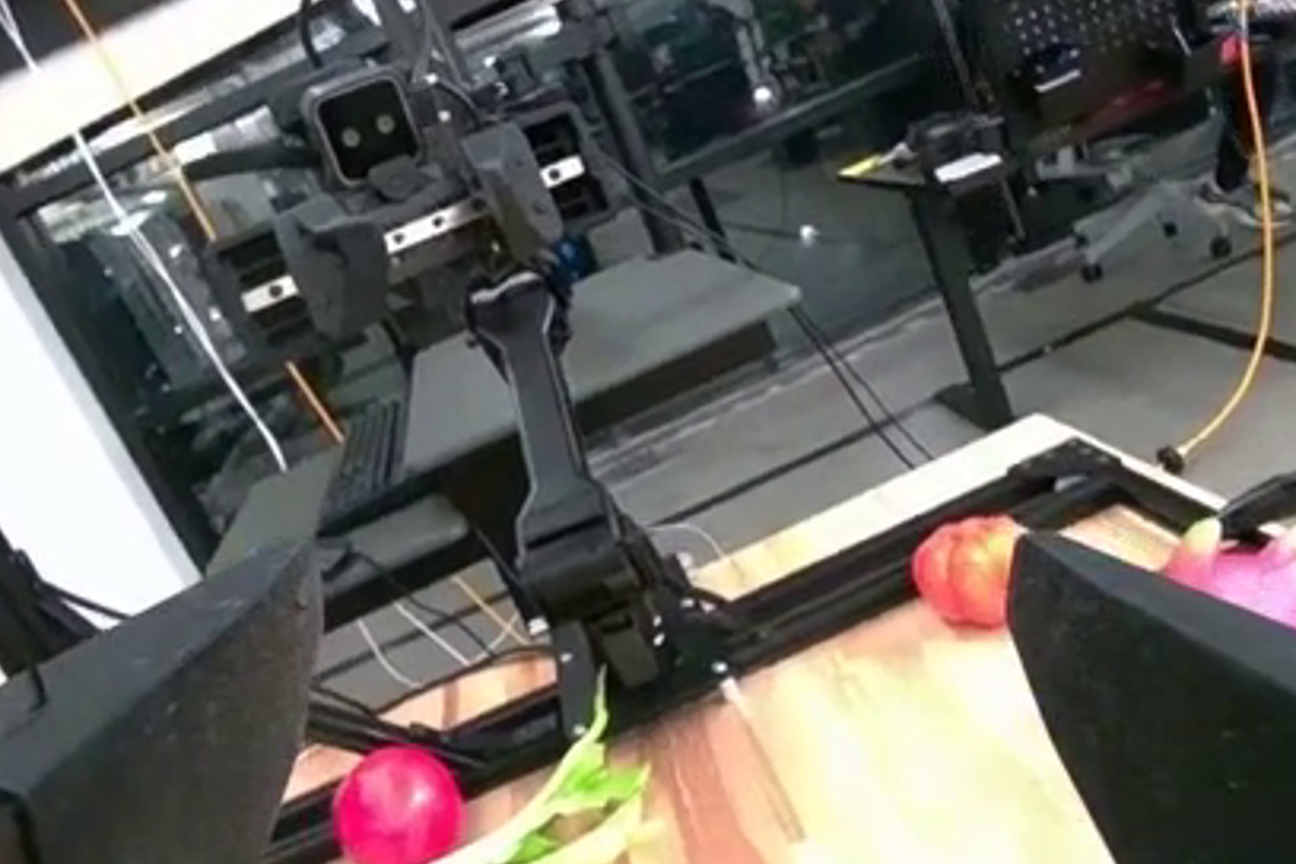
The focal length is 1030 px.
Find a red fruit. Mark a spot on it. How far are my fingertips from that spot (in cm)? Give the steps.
Where the fingertips would meet: at (681, 574), depth ≈ 10.9 cm
Red fruit: at (395, 811), depth ≈ 64.7 cm
Ahead = object depth − fingertip depth = 64.7 − 10.9 = 53.8 cm
Right of the fingertips ≈ -12.8 cm
Down from the fingertips ≈ 24.2 cm
Straight-line distance = √(ahead² + right² + down²) = √(53.8² + (-12.8)² + 24.2²) = 60.4 cm
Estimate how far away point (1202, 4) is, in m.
2.219
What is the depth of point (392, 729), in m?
0.716
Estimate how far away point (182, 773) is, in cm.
7.6
